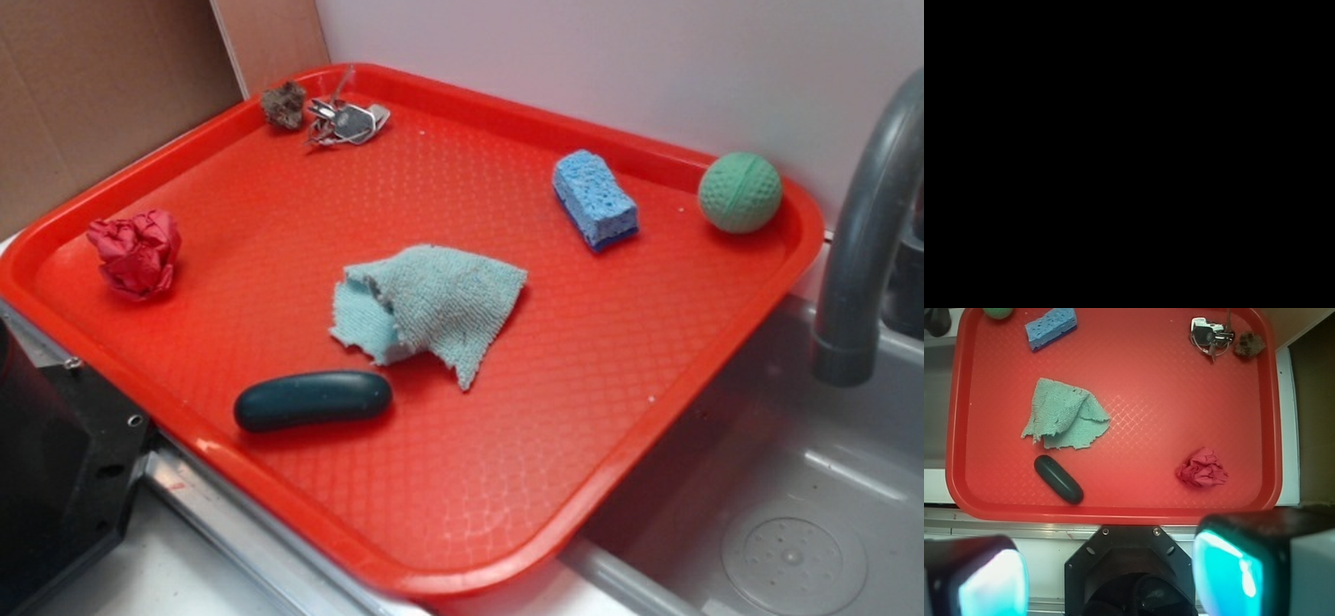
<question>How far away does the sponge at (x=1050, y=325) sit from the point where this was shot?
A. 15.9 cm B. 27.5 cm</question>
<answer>B. 27.5 cm</answer>
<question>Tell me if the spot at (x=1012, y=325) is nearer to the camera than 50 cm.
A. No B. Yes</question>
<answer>B. Yes</answer>
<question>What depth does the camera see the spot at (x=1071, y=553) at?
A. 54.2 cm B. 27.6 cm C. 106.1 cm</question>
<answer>B. 27.6 cm</answer>
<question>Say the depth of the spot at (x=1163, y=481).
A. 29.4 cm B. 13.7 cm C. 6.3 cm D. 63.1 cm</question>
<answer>A. 29.4 cm</answer>
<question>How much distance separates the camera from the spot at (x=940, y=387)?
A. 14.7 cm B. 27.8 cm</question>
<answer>B. 27.8 cm</answer>
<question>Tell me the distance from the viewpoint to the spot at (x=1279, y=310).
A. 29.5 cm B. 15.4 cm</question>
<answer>A. 29.5 cm</answer>
